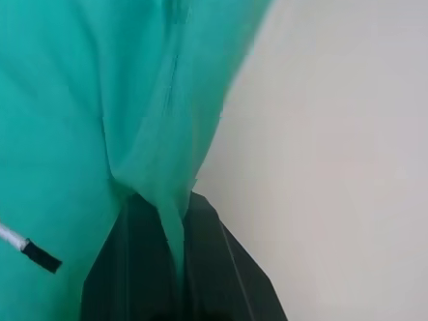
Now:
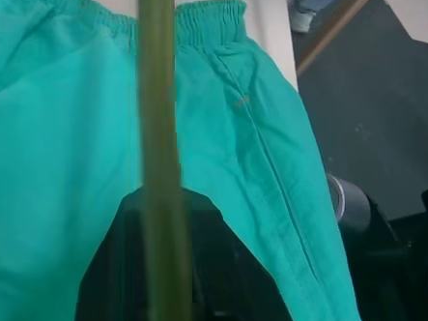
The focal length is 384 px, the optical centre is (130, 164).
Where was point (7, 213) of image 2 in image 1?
[61, 3]
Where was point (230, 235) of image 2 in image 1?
on the gripper
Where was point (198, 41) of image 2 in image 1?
out of view
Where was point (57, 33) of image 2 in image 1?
out of view
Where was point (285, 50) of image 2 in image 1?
out of view
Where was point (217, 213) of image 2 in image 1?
on the gripper
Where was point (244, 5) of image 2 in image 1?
out of view
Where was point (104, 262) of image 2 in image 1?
on the gripper
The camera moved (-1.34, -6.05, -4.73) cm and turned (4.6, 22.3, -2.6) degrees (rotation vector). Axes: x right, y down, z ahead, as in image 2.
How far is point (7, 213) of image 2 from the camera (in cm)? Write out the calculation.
Match in image 1: (61, 3)
Lens distortion: small
With the camera's turn undone = (61, 3) rotated by (-4.6, -22.3, 2.6) degrees = (-101, 9)
Disparity in y = 9 − 213 = -204 px
Pixels from centre = 9 − 164 = -155 px
Depth = (focal length × move down − pixels from centre × move ahead) ÷ disparity = (384 × (-6.05) − (-155) × (-4.73)) ÷ (-204) = (-2323.2 − 733.15) ÷ (-204) = -3056.35 ÷ (-204) = 15.0 cm
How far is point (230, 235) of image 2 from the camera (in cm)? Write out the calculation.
Match in image 1: it moves with the camera, so can't triangulate
Estimated depth ≈ 7.3 cm
